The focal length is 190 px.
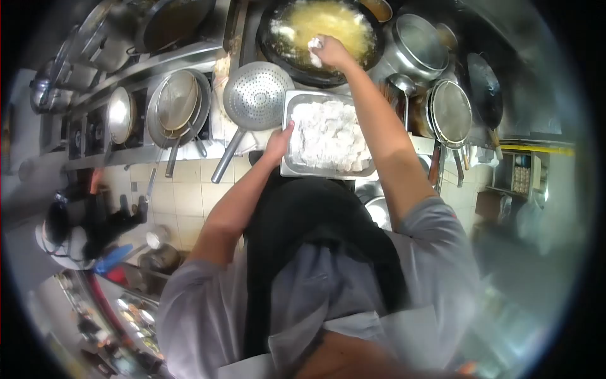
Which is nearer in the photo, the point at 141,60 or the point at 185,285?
the point at 185,285

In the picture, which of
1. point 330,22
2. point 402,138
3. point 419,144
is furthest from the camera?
point 419,144

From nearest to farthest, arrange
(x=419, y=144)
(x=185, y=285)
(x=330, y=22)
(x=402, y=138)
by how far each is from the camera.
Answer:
(x=185, y=285), (x=402, y=138), (x=330, y=22), (x=419, y=144)

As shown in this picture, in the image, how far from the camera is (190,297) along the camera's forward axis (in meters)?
0.188

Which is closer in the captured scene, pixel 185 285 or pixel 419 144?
pixel 185 285

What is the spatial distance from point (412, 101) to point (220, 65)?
82.8 cm

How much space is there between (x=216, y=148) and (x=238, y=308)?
0.671 metres

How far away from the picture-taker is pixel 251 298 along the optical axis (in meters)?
0.193

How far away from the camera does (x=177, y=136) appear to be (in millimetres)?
637

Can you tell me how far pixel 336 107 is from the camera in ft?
1.979

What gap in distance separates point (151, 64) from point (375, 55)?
101.8 centimetres

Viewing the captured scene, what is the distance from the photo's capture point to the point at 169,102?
0.651 meters

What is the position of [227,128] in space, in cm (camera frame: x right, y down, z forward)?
(-25.1, -19.6, 67.2)

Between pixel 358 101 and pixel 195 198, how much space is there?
1.493 metres

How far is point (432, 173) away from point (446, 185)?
1.516 m

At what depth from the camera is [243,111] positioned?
674 mm

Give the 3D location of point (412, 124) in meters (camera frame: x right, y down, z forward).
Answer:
(0.495, -0.238, 0.686)

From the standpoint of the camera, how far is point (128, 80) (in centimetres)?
73.0

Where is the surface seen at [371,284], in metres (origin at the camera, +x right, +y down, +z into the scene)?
(0.090, 0.121, 0.192)

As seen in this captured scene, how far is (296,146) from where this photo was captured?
0.626 meters

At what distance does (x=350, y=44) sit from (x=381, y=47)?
0.121m

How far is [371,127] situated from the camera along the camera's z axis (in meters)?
0.381

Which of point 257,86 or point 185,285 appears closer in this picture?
point 185,285
